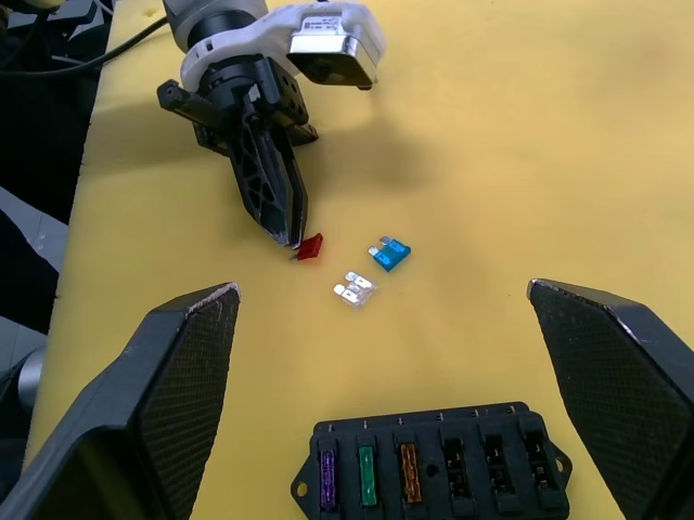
Give me the range from the camera to the amber fuse near [408, 472]. I need it in m. Answer in JSON.
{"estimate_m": 0.147}
Given 0.4 meters, is pixel [354, 75] nearer the camera than that? Answer in JSON.
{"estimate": true}
How far does the green fuse near [367, 477] lie from the point of view of this shot, in m? Answer in JSON.
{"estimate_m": 0.149}
How far from the camera would you say the purple fuse near [329, 479] is, in m? Answer in JSON.
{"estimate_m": 0.149}
what is distance of pixel [245, 199] to the camera
I need it in m. Answer in JSON.
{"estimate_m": 0.240}
